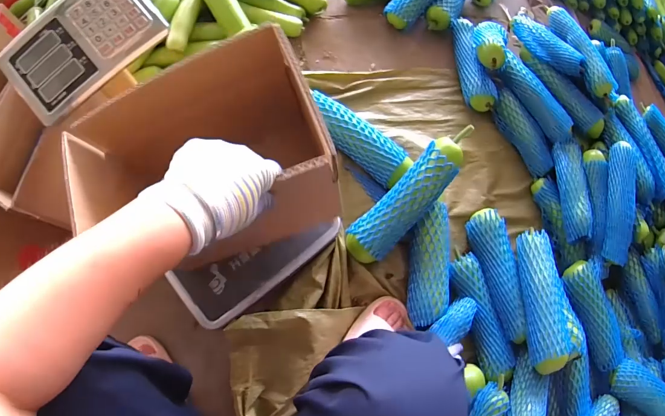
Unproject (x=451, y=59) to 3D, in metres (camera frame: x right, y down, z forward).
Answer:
(0.302, -0.347, 0.812)

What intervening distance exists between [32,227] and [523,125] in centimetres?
98.9

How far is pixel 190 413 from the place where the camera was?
0.368 m

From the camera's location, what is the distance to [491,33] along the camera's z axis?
0.682 metres

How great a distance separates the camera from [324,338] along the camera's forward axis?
1.965 feet

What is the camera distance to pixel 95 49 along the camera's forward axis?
41.0 centimetres

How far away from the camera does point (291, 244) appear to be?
607mm

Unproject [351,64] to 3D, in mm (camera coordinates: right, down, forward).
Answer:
(57, -318, 796)

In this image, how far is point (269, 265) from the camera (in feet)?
1.955

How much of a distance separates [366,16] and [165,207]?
79.3cm

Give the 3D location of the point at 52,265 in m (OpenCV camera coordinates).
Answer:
(-0.167, 0.034, 0.175)

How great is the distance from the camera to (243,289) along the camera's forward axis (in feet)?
1.902

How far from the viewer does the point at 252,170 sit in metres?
0.291

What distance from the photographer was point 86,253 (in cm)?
19.1
